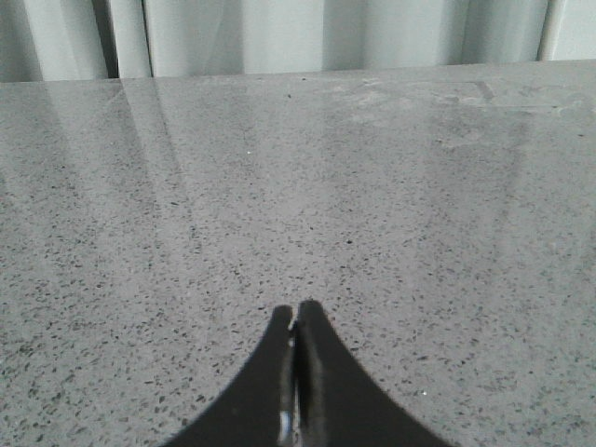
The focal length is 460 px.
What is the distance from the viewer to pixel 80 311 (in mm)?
223

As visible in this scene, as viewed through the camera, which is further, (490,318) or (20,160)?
(20,160)

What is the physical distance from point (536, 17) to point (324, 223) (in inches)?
20.14

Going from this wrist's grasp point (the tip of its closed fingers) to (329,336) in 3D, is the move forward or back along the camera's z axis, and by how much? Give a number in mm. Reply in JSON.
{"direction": "back", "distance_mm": 23}

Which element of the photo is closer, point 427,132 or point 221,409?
point 221,409

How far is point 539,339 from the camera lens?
0.20m

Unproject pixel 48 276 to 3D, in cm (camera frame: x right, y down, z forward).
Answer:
(-13.2, 3.4, 24.8)

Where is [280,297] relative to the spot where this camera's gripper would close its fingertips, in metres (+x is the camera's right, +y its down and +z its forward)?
(-0.010, 0.010, 0.111)

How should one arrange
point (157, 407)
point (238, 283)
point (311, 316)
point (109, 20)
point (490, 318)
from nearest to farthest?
1. point (311, 316)
2. point (157, 407)
3. point (490, 318)
4. point (238, 283)
5. point (109, 20)

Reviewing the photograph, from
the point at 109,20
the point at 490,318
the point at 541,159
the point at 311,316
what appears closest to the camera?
the point at 311,316

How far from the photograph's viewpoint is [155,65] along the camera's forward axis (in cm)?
62.1

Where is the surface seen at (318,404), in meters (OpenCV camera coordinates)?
(0.004, 0.030, 0.072)

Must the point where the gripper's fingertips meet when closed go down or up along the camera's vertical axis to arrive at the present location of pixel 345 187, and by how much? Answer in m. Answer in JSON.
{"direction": "up", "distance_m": 0.050}

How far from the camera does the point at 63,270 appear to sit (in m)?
0.25

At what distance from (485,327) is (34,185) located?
32.0 cm

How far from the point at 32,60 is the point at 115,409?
634mm

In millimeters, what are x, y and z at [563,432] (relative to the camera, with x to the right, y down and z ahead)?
(94, 77, 161)

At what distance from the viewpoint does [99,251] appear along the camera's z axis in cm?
26.6

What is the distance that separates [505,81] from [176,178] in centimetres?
41.5

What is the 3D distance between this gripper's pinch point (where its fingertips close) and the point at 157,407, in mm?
91

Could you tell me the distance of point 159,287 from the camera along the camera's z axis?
23.7 centimetres

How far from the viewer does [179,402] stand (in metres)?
0.18

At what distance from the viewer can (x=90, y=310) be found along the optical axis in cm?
22.3

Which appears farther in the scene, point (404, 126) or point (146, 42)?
point (146, 42)

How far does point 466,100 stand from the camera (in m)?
0.49

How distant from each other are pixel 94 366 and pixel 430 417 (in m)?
0.14

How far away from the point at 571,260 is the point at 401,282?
0.09 m
